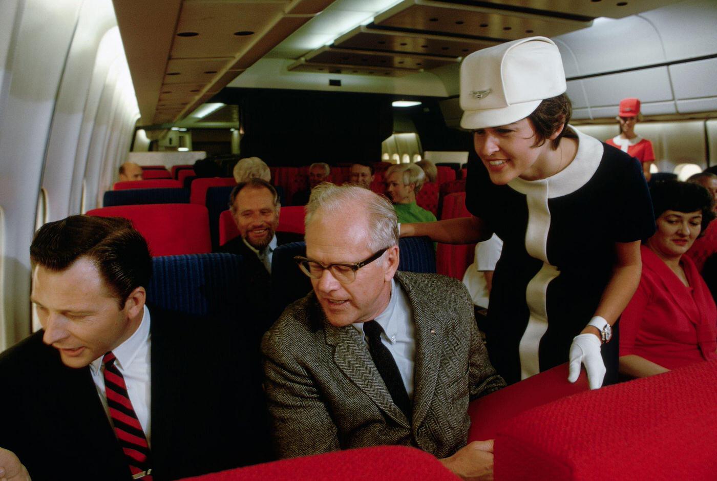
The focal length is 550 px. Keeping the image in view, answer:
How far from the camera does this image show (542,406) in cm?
46

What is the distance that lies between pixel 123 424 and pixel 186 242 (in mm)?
1992

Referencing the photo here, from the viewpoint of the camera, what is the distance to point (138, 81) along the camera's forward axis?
781 centimetres

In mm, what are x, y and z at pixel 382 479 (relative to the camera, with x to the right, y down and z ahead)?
(18, 182, 422)

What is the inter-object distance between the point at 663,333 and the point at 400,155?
23822mm

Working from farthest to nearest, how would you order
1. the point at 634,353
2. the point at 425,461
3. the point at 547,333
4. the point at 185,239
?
the point at 185,239 > the point at 634,353 > the point at 547,333 > the point at 425,461

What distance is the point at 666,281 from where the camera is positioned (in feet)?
8.65

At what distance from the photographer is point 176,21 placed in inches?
167

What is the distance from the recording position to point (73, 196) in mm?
6516

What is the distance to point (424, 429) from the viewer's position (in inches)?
67.1

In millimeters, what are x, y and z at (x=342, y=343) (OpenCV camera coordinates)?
(-48, 319, 1703)

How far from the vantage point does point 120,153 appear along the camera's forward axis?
56.3ft

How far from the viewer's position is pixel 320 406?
1.66m

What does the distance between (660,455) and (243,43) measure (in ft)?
18.8

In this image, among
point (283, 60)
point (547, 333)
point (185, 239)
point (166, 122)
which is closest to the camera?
point (547, 333)

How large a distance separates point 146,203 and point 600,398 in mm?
4937

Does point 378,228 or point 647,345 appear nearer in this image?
point 378,228

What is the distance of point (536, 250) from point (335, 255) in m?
0.78

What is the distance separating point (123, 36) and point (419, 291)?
392cm

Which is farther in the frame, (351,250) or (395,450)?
(351,250)

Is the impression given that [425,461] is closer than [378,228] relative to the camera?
Yes

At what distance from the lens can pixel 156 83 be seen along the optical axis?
317 inches

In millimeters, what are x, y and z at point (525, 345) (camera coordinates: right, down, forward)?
(637, 400, 2105)
